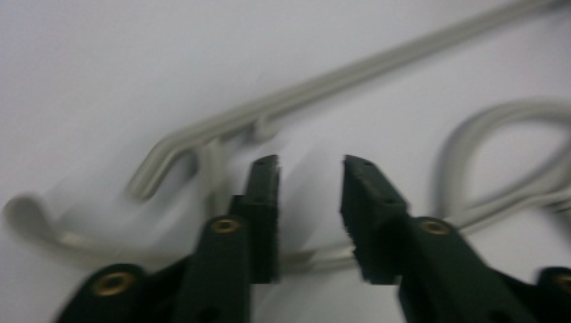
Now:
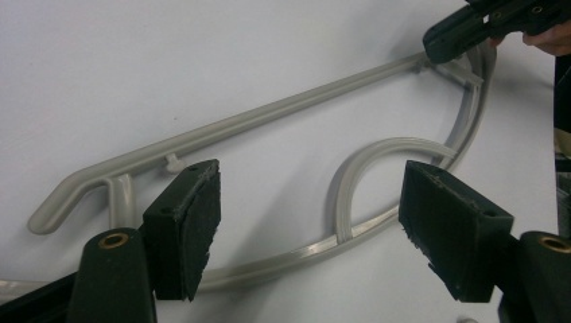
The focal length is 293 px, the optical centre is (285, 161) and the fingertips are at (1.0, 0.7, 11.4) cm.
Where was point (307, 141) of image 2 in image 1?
[409, 105]
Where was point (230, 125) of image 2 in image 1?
[320, 86]
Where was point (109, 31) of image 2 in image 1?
out of view
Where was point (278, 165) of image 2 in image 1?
[375, 132]
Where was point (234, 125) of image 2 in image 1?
[326, 85]
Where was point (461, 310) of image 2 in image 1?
out of view
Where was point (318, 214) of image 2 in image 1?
[424, 191]
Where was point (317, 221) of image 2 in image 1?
[423, 199]
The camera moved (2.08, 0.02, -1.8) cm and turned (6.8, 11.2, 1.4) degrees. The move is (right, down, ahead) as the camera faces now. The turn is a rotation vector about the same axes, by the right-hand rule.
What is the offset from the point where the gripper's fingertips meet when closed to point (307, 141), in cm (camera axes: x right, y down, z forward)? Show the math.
Same point in image 1: (409, 105)
Lens distortion: small
With the camera's turn undone = (409, 105) rotated by (-6.8, -11.2, -1.4) degrees = (344, 141)
Shift in x = 344 - 307 = 37 px
Pixels from centre = 344 - 285 = 59 px
Depth = (focal length × move right - pixels from centre × move ahead) / shift = (293 × 2.08 - 59 × (-1.8)) / 37 = (609.44 - (-106.2)) / 37 = 715.64 / 37 = 19.3 cm
Right of the camera = (x - centre x) × depth / focal length = (307 - 285) × 19.3 / 293 = 1.4 cm
Down from the camera = (y - centre y) × depth / focal length = (141 - 161) × 19.3 / 293 = -1.3 cm
From the fingertips = (right, down, depth) - fingertips = (1.4, -1.3, 19.3) - (1.0, 0.7, 11.4) = (0.4, -2.0, 7.9) cm
Between the fingers? no
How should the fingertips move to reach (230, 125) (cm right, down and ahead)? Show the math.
Same point in image 1: (320, 86)
Lens distortion: small
With the camera's turn undone = (320, 86) rotated by (-6.8, -11.2, -1.4) degrees = (261, 122)
Shift in x = 261 - 230 = 31 px
Pixels from centre = 261 - 285 = -24 px
Depth = (focal length × move right - pixels from centre × move ahead) / shift = (293 × 2.08 - (-24) × (-1.8)) / 31 = (609.44 - 43.2) / 31 = 566.24 / 31 = 18.3 cm
Right of the camera = (x - centre x) × depth / focal length = (230 - 285) × 18.3 / 293 = -3.4 cm
Down from the camera = (y - centre y) × depth / focal length = (125 - 161) × 18.3 / 293 = -2.2 cm
From the fingertips = (right, down, depth) - fingertips = (-3.4, -2.2, 18.3) - (1.0, 0.7, 11.4) = (-4.4, -2.9, 6.9) cm
Between the fingers? no
